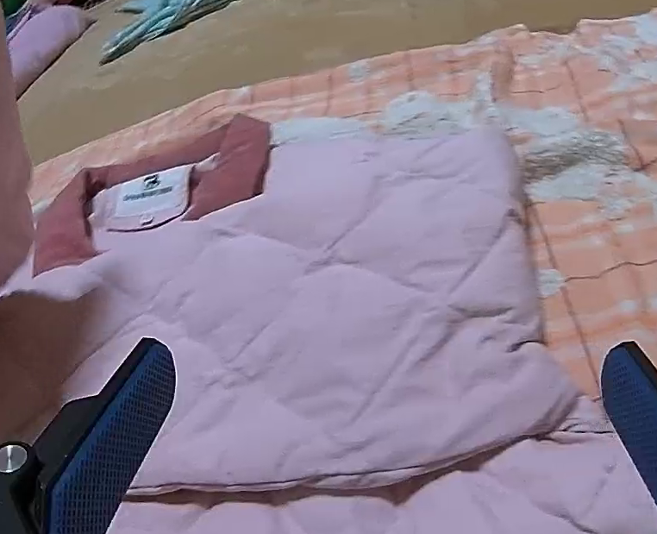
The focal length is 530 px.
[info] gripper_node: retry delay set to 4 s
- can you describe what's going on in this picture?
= a pale pink quilted garment with a darker pink collar lies folded on an orange and white patterned cloth. two dark blue gripper fingers reach in from the lower left and right. some other fabric items sit on the tan surface in the background.
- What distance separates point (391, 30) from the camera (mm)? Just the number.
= 585
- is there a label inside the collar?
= yes, there's a white label with dark printing inside the collar.
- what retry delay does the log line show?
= the retry delay is set to 4 s.
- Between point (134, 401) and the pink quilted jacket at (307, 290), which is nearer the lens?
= point (134, 401)
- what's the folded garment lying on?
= it's lying on an orange and white patterned cloth.
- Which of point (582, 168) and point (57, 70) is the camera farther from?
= point (57, 70)
